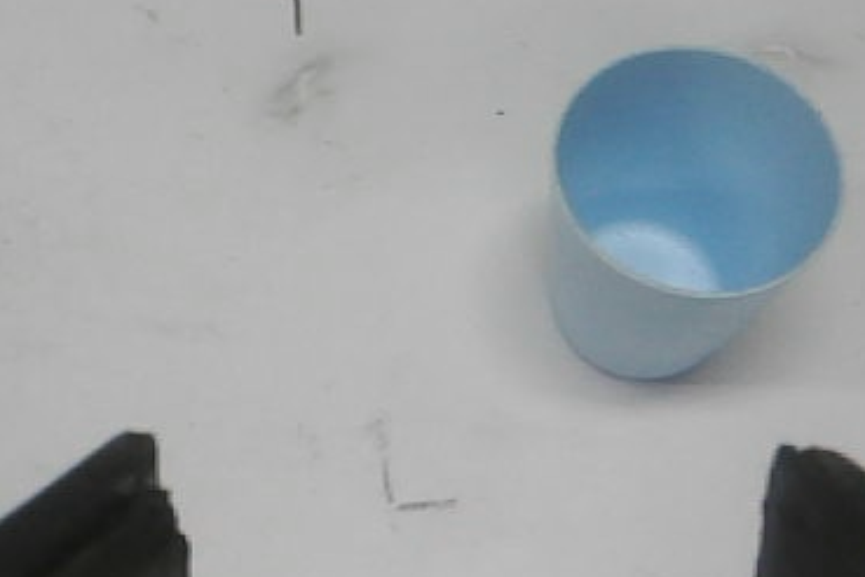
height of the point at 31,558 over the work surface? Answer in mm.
237
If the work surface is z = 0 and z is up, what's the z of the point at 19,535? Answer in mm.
234
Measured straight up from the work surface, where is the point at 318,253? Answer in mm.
0
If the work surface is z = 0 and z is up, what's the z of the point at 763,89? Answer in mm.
71
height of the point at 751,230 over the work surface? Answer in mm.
29
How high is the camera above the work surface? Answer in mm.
326
